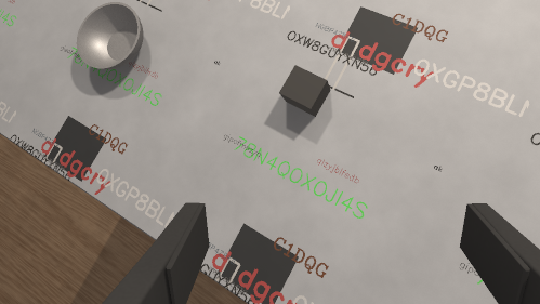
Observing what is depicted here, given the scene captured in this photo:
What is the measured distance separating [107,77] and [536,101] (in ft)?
1.63

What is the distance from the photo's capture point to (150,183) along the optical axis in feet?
1.41

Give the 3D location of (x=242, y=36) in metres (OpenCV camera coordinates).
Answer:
(-0.032, -0.142, 0.427)

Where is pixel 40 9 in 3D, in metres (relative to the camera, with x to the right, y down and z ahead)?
(-0.327, -0.205, 0.522)

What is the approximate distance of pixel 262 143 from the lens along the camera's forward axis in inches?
15.67

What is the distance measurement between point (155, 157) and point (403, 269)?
0.992 ft

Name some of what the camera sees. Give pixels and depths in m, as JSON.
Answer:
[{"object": "block", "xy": [305, 90], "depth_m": 0.360}, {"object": "bowl", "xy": [109, 36], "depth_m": 0.475}]

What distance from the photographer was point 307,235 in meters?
0.37

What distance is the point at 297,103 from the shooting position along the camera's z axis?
36.8 centimetres

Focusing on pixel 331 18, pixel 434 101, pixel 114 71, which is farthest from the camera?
pixel 114 71

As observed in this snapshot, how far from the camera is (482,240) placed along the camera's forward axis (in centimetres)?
9.4

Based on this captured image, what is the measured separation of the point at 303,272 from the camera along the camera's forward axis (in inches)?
14.33

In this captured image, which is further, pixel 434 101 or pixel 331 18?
pixel 331 18

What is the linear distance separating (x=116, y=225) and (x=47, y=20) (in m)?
0.75

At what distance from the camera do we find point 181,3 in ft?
1.50

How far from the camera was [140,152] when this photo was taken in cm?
43.9

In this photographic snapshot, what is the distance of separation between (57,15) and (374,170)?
0.48 m

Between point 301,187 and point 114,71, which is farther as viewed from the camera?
point 114,71
